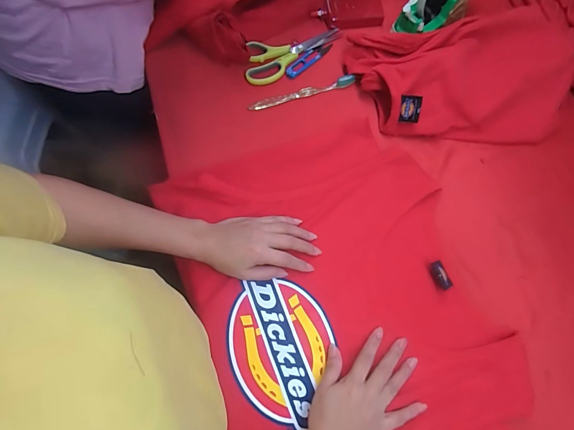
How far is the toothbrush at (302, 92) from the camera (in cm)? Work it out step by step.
Edges: (250, 110), (356, 78)
Real span across the view ≈ 18.0 cm
Span in the image = √((356 − 250)² + (110 − 78)²) = 111 px
Focal length ≈ 320 px
Distance = focal length × real span / span in the image = 320 × 18.0 / 111 = 51.9 cm
